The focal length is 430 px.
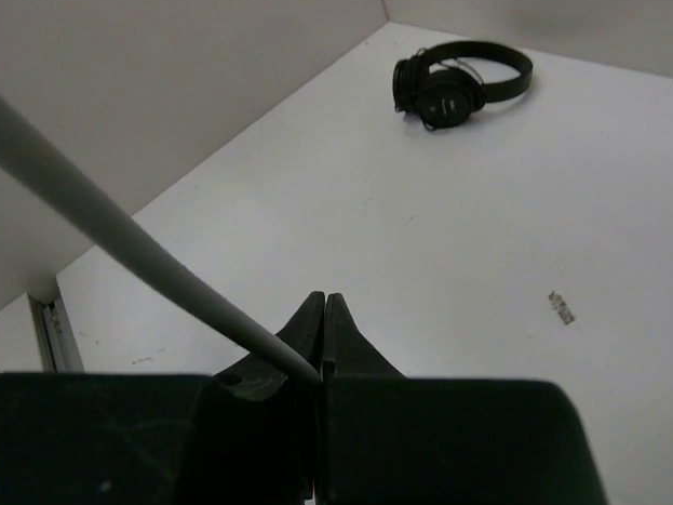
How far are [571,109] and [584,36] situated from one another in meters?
0.102

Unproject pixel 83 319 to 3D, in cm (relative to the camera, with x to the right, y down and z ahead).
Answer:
(-32.5, 8.6, 54.5)

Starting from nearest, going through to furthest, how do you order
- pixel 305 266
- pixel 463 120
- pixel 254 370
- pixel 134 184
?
pixel 254 370 < pixel 305 266 < pixel 463 120 < pixel 134 184

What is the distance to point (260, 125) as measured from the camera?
682mm

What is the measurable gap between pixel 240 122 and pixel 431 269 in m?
0.433

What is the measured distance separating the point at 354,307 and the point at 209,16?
0.462 meters

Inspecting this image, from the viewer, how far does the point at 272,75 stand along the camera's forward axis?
681 millimetres

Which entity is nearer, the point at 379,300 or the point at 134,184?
the point at 379,300

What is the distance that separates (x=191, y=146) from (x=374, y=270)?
15.36 inches

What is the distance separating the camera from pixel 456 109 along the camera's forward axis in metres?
0.499

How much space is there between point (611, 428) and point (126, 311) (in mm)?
510

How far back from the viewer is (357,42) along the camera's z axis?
0.744 meters

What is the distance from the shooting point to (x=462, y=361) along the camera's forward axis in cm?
34.8

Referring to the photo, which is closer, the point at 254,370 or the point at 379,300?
the point at 254,370

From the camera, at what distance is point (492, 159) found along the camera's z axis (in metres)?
0.471

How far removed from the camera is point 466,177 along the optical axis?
0.469 m

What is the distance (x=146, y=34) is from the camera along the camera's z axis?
551 mm

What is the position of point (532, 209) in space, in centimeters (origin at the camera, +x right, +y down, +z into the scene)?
(19.3, -4.3, 41.4)

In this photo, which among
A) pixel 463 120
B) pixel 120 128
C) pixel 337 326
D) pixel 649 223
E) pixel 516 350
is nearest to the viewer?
pixel 337 326

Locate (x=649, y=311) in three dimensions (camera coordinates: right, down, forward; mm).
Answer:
(242, 46, 322)

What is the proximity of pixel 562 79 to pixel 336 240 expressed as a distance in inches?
13.52

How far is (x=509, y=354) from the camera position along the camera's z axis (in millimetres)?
339

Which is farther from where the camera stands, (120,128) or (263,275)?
(120,128)
